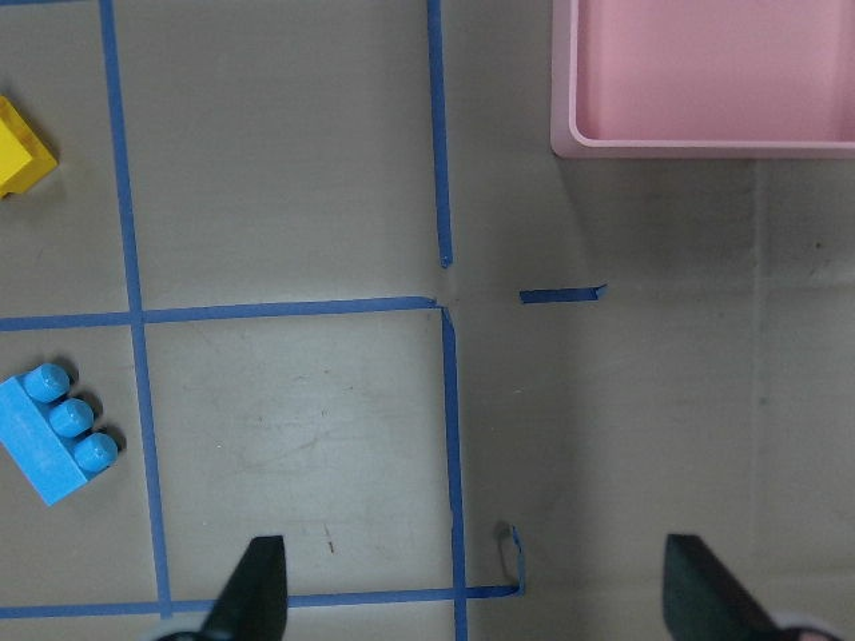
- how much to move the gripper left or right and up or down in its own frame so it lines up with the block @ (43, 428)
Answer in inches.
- left 11.9 inches / down 2.1 inches
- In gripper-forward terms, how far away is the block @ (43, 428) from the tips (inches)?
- 11.4 inches
